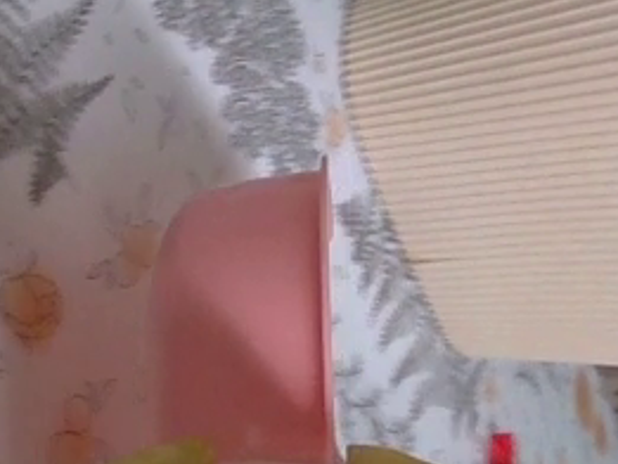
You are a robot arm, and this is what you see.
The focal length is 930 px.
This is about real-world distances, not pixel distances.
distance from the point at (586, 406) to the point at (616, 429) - 0.07 m.
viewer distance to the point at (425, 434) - 0.41 m.
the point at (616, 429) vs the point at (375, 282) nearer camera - The point at (375, 282).
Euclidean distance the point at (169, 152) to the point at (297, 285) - 0.14 m.
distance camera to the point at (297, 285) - 0.15 m.
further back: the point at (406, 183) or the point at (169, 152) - The point at (406, 183).
